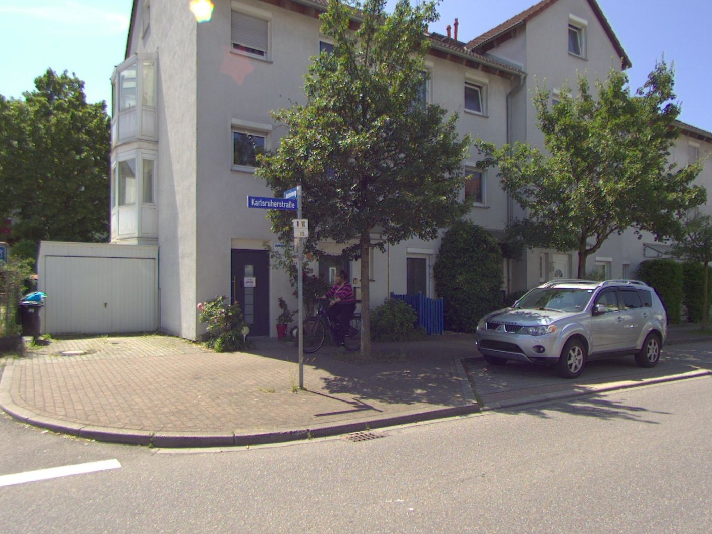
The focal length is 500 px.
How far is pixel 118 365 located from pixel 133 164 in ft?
26.6

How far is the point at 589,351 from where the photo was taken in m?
9.59

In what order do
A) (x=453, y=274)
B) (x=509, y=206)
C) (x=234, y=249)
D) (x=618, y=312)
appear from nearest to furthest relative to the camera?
1. (x=618, y=312)
2. (x=234, y=249)
3. (x=453, y=274)
4. (x=509, y=206)

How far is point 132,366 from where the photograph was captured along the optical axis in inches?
305

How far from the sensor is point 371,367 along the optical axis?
27.5 ft

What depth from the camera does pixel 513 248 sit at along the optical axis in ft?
52.6

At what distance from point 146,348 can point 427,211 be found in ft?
19.8

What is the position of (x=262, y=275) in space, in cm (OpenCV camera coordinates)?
(-233, 21, 1223)

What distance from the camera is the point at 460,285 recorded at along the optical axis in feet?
46.8

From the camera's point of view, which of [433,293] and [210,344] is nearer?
[210,344]

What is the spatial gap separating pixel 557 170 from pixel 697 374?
5217 millimetres

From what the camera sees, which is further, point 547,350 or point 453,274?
point 453,274

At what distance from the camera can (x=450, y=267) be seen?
48.3 feet

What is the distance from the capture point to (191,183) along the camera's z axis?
1120 cm

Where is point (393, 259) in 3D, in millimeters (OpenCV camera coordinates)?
(1038, -200, 14533)

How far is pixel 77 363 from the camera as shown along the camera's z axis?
25.7ft

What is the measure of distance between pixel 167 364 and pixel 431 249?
9381 mm

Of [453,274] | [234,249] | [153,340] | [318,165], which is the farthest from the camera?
[453,274]

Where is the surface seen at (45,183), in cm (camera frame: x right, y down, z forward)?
(-1407, -367, 2161)

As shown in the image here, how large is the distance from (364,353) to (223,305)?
341 centimetres

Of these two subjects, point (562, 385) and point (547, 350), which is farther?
point (547, 350)

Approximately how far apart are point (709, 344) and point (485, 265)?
6101 mm

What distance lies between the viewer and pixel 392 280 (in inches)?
571
